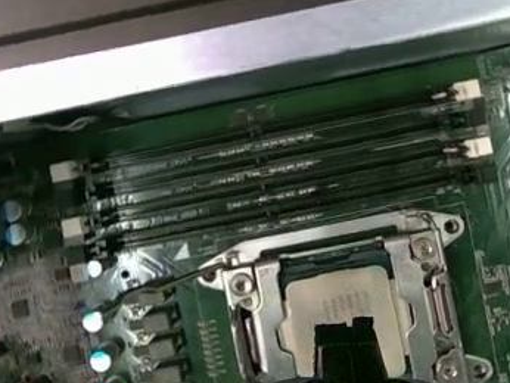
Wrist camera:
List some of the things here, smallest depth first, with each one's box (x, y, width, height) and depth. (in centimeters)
- cylindrical capacitor: [88, 339, 34, 34]; 21.5 cm
- cylindrical capacitor: [81, 309, 24, 24]; 21.5 cm
- cylindrical capacitor: [3, 222, 25, 25]; 21.6 cm
- cylindrical capacitor: [1, 199, 23, 25]; 21.7 cm

